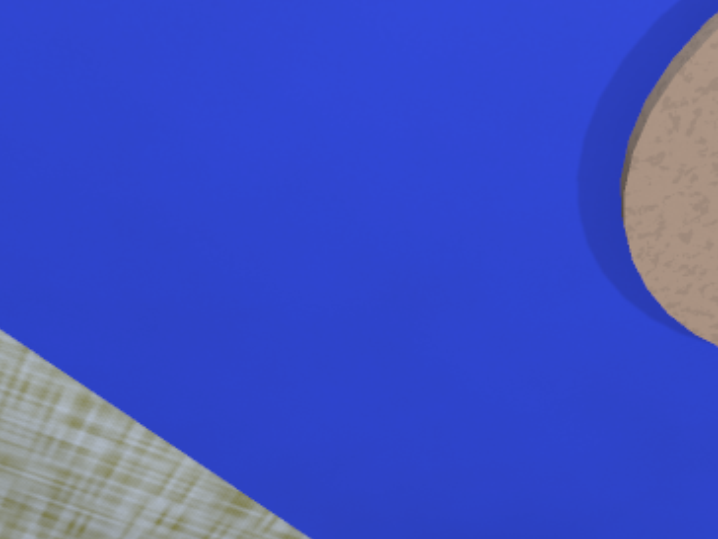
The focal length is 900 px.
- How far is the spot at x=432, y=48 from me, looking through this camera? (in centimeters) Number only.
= 13.9
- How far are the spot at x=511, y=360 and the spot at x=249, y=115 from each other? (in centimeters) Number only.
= 7.5
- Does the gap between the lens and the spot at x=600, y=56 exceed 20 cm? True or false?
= false
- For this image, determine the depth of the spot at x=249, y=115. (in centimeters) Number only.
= 15.0
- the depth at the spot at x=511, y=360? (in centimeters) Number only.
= 18.4
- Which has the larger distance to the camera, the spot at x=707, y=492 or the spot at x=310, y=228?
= spot at x=707, y=492
